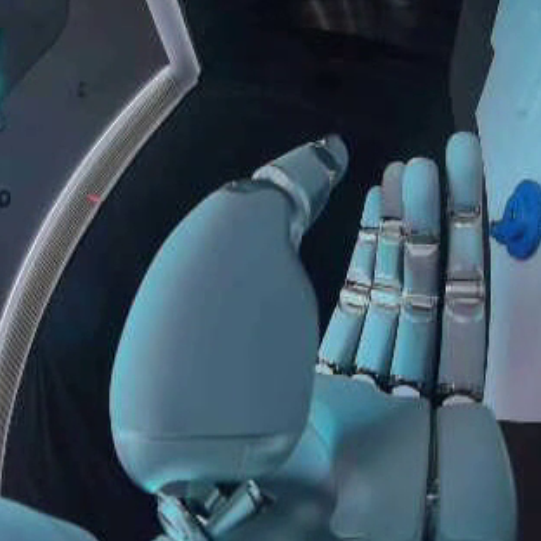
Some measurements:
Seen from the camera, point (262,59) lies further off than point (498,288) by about 809 millimeters.
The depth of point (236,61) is 1074 millimeters.
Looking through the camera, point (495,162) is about 207 millimeters away.
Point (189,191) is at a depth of 879 millimeters.
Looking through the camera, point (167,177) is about 953 millimeters away.
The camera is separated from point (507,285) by 163 millimeters.
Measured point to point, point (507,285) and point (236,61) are 1369 millimeters apart.
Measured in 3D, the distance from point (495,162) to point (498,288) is 147 millimeters.
